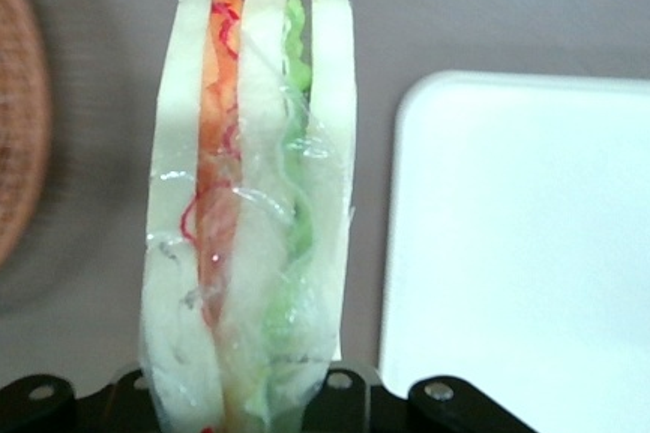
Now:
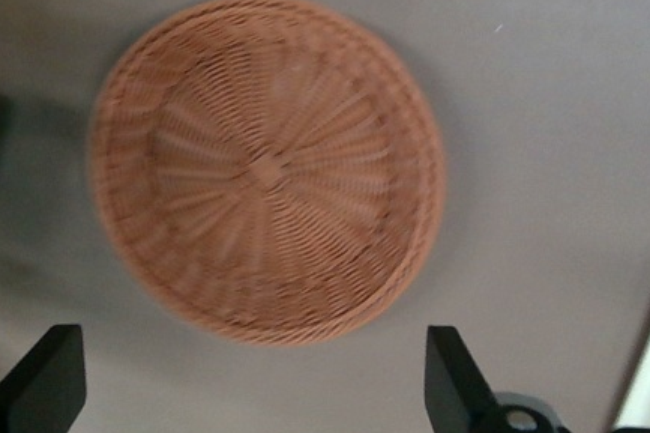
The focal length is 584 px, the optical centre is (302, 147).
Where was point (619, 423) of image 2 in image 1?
[386, 370]
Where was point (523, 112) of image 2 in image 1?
out of view
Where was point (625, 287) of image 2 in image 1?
hidden
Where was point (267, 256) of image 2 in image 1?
out of view
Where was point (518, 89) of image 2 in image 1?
out of view
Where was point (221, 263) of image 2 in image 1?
out of view
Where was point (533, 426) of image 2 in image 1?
on the gripper
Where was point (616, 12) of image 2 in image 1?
out of view
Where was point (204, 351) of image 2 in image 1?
out of view
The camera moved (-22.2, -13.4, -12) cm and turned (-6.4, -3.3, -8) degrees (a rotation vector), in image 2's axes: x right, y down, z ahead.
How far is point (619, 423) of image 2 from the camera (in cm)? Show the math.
In image 1: (386, 370)
Lens distortion: small
Corrected for the turn = (386, 370) rotated by (6.4, 3.3, 8) degrees = (390, 311)
Shift in x = 390 - 619 = -229 px
Pixels from centre = 390 - 302 = 88 px
Depth = (focal length × move right - pixels from centre × move ahead) / shift = (584 × (-22.2) - 88 × (-12)) / (-229) = (-12964.8 - (-1056)) / (-229) = -11908.8 / (-229) = 52.0 cm
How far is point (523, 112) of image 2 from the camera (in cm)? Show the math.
In image 1: out of view, so can't triangulate
Depth ≈ 47.2 cm
